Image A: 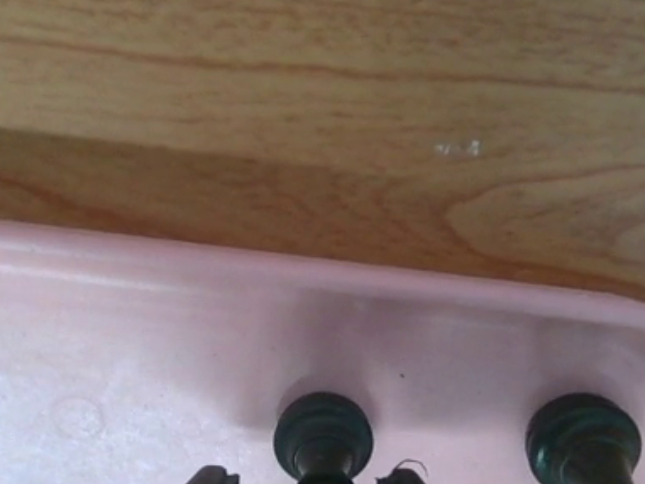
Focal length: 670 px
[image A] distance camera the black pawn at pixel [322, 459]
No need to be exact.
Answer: 96 millimeters
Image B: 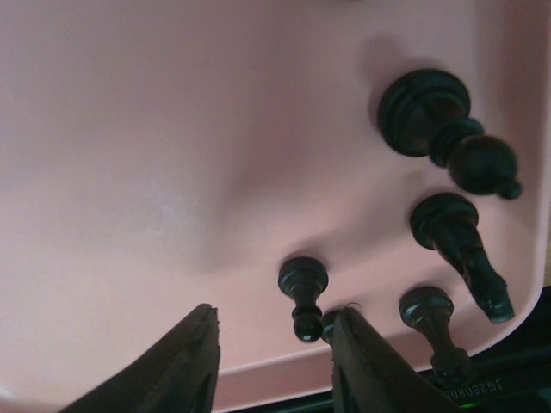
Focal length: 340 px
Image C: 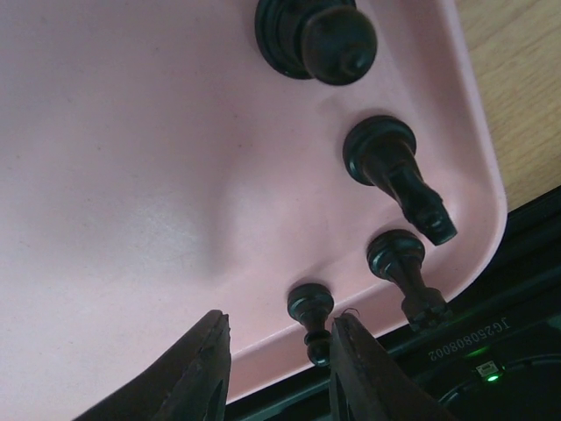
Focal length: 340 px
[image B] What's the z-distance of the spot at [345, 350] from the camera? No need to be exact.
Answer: 83 millimeters
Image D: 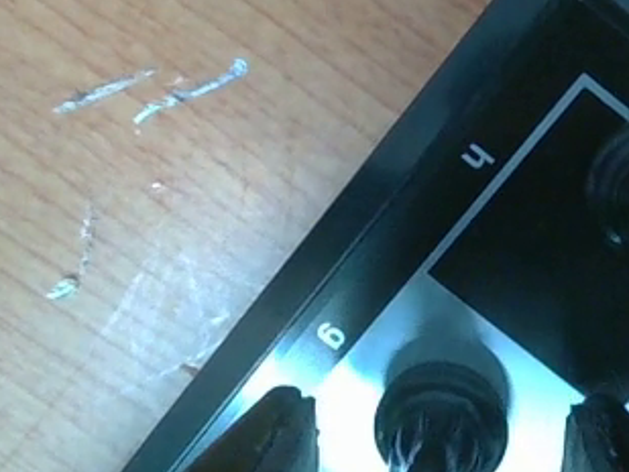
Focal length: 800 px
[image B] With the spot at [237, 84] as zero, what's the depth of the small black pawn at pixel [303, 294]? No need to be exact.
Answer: 25 millimeters
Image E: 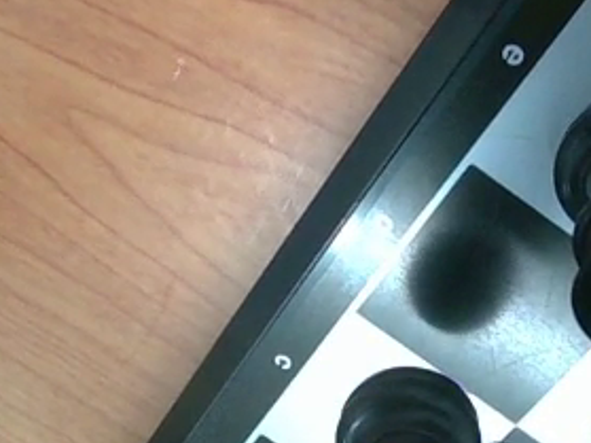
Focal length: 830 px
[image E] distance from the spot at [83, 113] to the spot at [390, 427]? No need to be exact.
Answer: 82 millimeters
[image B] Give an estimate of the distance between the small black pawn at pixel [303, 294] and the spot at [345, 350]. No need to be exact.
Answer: 21 millimeters
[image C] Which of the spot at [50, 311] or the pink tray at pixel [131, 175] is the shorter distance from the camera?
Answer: The pink tray at pixel [131, 175]
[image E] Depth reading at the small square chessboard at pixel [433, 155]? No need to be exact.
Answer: 116 millimeters
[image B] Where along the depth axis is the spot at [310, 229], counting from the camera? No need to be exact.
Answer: 99 millimeters
